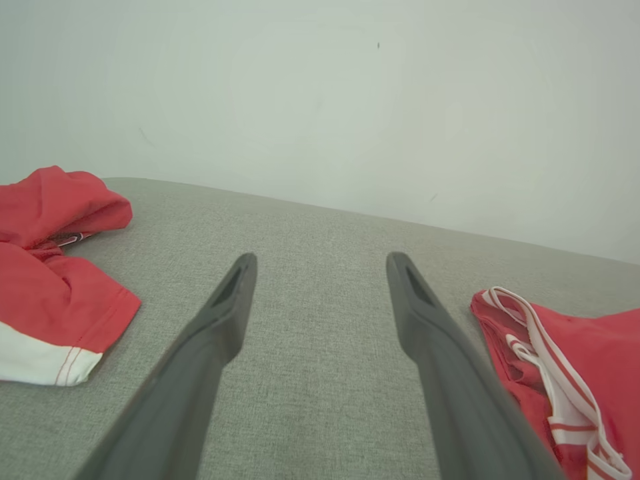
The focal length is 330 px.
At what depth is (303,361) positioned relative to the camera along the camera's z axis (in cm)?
22.8

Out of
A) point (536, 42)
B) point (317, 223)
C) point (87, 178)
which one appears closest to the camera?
point (87, 178)

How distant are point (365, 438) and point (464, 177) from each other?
590 mm

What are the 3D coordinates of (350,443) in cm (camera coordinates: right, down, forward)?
(1.9, 12.4, 18.8)

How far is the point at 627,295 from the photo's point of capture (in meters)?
0.40

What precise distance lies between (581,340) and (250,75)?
597 millimetres

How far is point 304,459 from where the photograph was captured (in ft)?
0.58

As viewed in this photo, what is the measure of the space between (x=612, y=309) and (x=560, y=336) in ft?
0.60

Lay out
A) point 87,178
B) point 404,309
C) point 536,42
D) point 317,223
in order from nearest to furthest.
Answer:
point 404,309
point 87,178
point 317,223
point 536,42

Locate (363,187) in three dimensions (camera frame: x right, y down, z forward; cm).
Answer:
(9.1, -10.8, 66.9)

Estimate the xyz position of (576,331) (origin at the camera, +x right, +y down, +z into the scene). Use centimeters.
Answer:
(20.9, 7.4, 25.1)

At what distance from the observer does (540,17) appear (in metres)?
0.53

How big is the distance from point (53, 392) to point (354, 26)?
24.24 inches

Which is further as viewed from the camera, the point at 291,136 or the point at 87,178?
the point at 291,136

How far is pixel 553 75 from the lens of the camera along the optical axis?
56.8cm

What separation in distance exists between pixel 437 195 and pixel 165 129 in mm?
556

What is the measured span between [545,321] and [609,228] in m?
0.64

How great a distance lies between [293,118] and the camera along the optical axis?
608 mm

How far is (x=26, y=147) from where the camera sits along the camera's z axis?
63.1cm

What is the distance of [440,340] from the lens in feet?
0.24

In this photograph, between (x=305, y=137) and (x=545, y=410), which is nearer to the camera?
(x=545, y=410)

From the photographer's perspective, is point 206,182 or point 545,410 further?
point 206,182

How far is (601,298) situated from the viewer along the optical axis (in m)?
0.37
